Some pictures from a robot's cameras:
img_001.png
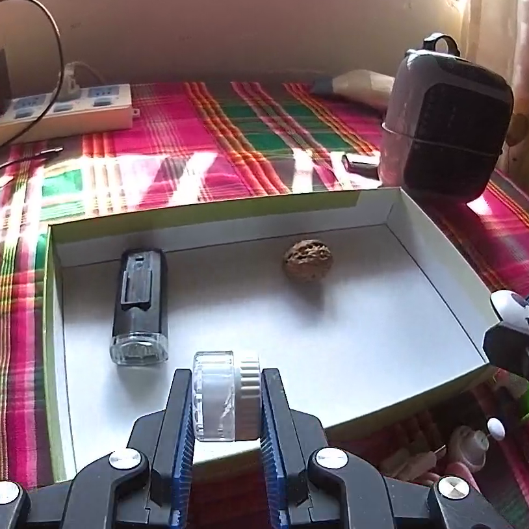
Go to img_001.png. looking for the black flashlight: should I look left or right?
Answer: left
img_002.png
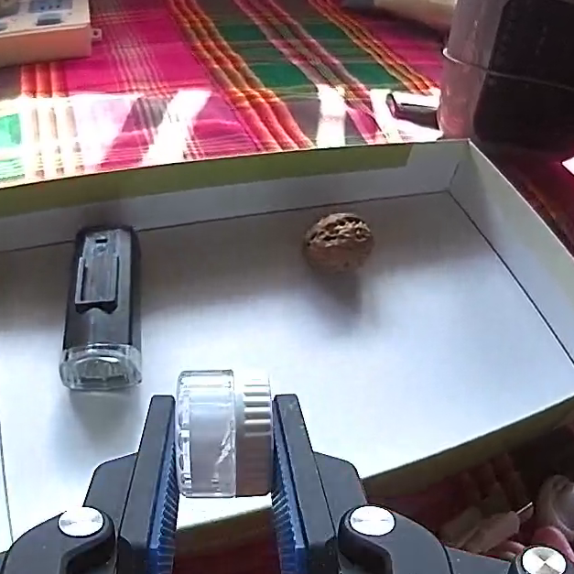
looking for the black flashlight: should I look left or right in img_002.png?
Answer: left
